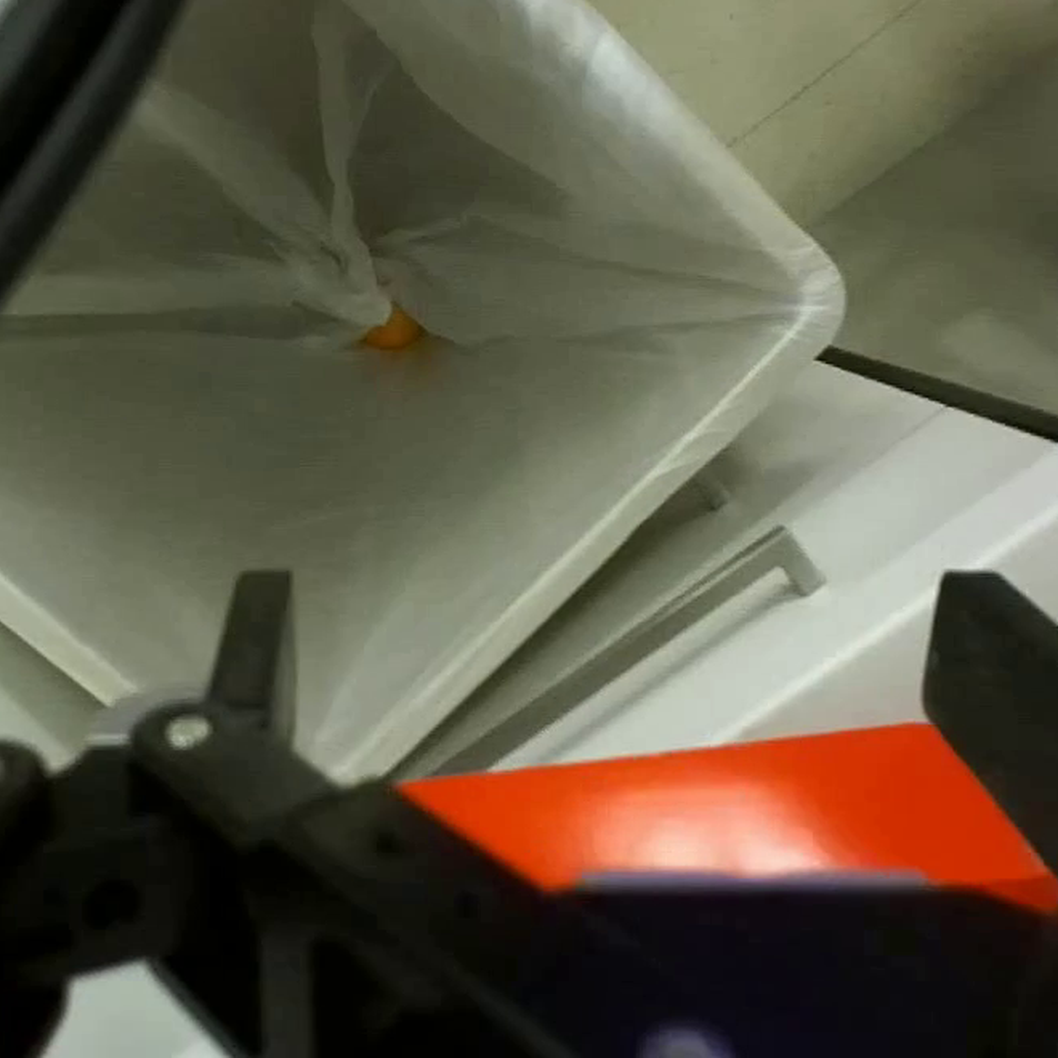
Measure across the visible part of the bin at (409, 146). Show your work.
True size ≈ 42.0 cm
Opposite edges: (31, 643), (623, 43)
Size in the image = √((623 − 31)² + (643 − 43)²) = 843 px
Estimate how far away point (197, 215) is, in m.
0.87
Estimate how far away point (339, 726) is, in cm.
64.8
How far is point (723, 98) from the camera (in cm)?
121.5
